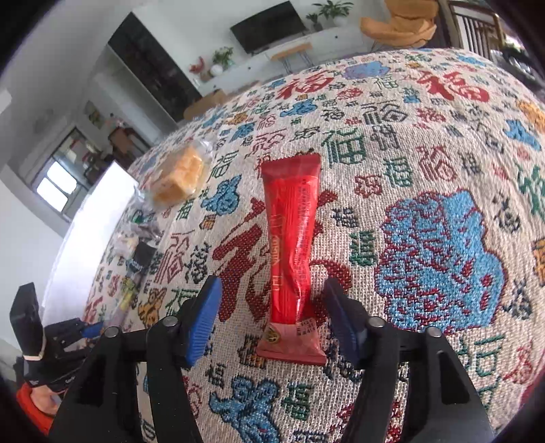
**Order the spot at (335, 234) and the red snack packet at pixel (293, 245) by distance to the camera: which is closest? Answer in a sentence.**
Of the spot at (335, 234) and the red snack packet at pixel (293, 245), the shallower in depth is the red snack packet at pixel (293, 245).

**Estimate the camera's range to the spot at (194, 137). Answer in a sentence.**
From the lens, the spot at (194, 137) is about 44 cm away.

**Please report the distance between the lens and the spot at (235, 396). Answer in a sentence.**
Along the camera's viewing axis, the spot at (235, 396) is 11 cm out.

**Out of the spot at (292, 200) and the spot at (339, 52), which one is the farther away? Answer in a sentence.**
In this photo, of the spot at (292, 200) and the spot at (339, 52), the more distant one is the spot at (339, 52).

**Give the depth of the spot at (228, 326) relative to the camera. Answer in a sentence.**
The distance from the camera to the spot at (228, 326) is 14 cm.

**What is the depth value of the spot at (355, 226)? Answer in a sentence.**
The spot at (355, 226) appears at a camera distance of 14 cm.

